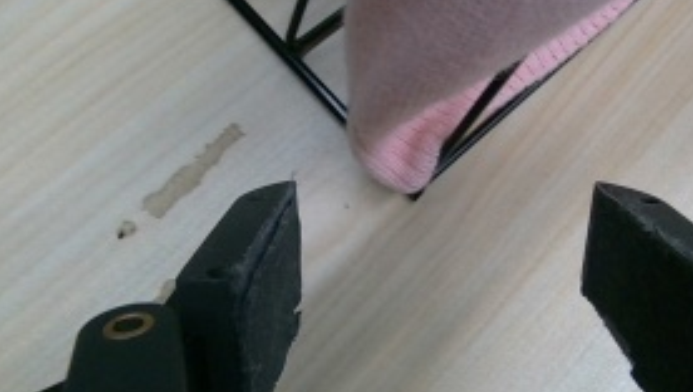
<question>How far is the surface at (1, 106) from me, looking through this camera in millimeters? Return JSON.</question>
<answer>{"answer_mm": 188}</answer>
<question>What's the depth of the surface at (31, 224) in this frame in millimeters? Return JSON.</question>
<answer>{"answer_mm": 177}</answer>
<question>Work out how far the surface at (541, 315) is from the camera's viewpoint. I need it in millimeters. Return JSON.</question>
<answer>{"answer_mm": 164}</answer>
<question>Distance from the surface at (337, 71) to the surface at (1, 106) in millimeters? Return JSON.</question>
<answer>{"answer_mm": 110}</answer>
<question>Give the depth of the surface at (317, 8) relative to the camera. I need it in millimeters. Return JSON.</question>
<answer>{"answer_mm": 194}</answer>
